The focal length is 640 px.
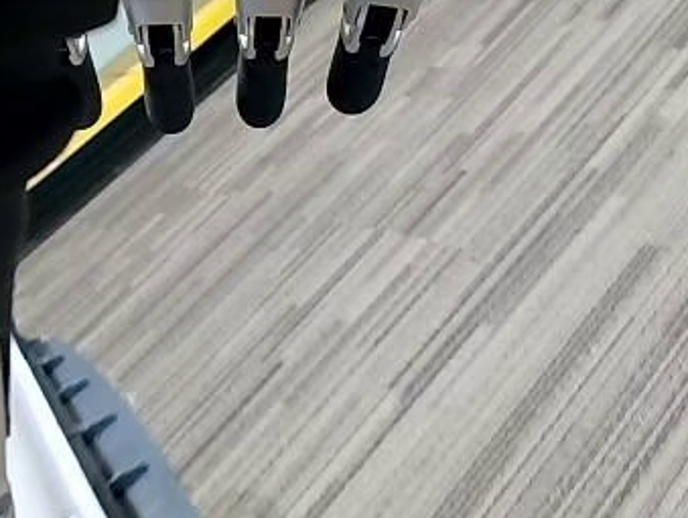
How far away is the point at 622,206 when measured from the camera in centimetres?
67.0

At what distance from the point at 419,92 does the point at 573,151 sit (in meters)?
0.324

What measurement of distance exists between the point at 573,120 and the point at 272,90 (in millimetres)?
690

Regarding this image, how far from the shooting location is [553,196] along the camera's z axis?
0.723 meters

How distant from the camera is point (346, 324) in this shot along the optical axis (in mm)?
719

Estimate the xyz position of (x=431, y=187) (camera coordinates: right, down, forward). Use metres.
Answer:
(0.107, -0.090, 0.834)

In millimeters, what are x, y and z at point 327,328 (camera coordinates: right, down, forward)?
(-20, 78, 728)

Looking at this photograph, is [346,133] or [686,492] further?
[346,133]

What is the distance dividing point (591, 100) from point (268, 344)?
1.576 feet

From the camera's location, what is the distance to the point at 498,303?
64.7 cm

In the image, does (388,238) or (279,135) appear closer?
(388,238)

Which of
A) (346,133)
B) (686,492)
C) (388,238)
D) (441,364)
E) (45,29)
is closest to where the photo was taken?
(45,29)

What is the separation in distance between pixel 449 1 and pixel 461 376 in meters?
0.850

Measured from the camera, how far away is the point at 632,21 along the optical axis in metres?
0.893

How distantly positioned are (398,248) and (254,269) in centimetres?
21.5

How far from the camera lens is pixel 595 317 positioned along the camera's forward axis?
1.941 ft

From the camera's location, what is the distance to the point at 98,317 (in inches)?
38.80

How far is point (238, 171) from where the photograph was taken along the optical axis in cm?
112.3

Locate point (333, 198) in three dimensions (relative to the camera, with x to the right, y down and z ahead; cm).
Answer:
(-1.6, -8.7, 91.7)

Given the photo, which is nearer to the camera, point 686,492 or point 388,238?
point 686,492

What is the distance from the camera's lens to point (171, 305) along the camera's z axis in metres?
0.910

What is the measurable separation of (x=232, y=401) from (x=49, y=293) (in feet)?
2.013

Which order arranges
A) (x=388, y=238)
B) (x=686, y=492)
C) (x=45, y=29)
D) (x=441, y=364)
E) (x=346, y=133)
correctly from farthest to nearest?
(x=346, y=133), (x=388, y=238), (x=441, y=364), (x=686, y=492), (x=45, y=29)
